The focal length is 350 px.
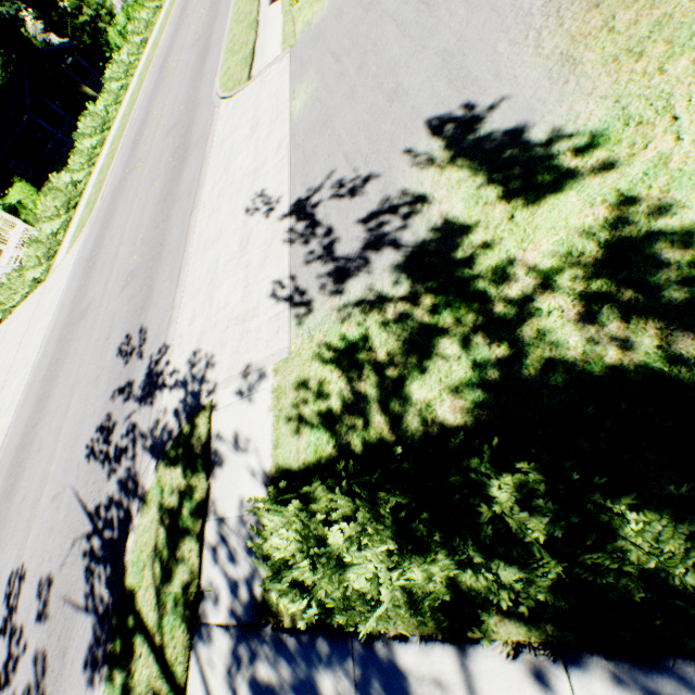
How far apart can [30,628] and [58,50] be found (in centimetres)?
5111

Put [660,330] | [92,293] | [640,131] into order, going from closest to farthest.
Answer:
[660,330] → [640,131] → [92,293]

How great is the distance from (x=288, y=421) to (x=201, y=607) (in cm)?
253

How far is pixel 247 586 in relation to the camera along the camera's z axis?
163 inches

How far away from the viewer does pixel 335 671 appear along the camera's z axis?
10.7 feet

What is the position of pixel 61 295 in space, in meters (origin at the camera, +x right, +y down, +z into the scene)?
(-12.02, -2.17, 14.60)

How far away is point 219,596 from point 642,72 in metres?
7.82

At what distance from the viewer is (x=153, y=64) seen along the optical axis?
78.1 feet

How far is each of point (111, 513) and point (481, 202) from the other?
320 inches

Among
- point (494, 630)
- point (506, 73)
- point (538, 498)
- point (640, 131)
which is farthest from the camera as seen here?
point (506, 73)

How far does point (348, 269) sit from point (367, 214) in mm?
1008

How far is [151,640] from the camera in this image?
4676mm

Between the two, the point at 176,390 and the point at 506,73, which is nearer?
the point at 506,73

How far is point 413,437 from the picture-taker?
12.4ft

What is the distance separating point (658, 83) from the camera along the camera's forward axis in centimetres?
369

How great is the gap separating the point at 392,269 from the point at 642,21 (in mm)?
4008

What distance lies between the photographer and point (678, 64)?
3.64m

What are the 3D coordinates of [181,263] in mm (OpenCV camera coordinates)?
(-4229, -2149, 8875)

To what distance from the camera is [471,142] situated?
4.86 metres

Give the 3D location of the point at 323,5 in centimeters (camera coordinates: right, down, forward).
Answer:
(-70, -984, 1001)

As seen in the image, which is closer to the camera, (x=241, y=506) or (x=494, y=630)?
(x=494, y=630)

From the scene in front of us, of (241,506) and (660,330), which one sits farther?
(241,506)

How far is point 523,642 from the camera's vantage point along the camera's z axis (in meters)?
2.60
